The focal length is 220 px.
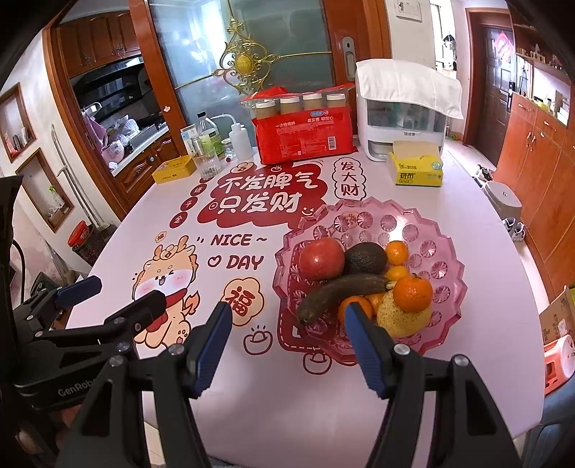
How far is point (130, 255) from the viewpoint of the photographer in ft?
1.598

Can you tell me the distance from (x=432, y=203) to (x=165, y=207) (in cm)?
74.1

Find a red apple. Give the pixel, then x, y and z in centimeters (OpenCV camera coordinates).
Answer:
(322,258), at (4.4, 1.4, 28.1)

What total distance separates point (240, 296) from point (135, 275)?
0.970 ft

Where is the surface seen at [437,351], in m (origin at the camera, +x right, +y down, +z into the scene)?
(0.215, 0.149, 0.236)

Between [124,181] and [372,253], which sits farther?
[124,181]

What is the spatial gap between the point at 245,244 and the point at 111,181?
4.260ft

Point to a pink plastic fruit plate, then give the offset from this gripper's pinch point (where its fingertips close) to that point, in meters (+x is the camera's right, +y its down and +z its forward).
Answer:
(424, 223), offset (0.224, -0.076, 0.182)

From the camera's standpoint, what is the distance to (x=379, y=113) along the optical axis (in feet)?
1.468

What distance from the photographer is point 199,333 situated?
0.298 feet

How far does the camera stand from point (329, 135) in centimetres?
56.3

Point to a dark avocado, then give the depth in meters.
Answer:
[366, 257], 0.305 meters

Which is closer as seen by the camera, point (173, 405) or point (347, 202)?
point (173, 405)

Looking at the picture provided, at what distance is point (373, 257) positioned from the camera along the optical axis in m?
0.303

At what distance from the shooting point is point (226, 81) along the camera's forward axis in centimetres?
59.2

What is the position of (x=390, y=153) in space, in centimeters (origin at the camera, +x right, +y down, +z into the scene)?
(27.1, -24.8, 49.8)

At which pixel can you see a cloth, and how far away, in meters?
[402,82], 0.363 meters

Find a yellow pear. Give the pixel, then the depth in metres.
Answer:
(399, 319), 0.213 metres

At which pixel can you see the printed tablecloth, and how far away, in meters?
(252, 378), 0.265 meters

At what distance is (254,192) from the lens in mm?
551

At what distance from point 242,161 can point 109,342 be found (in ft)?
2.333

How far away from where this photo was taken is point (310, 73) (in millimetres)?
558

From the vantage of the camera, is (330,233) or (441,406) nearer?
(441,406)
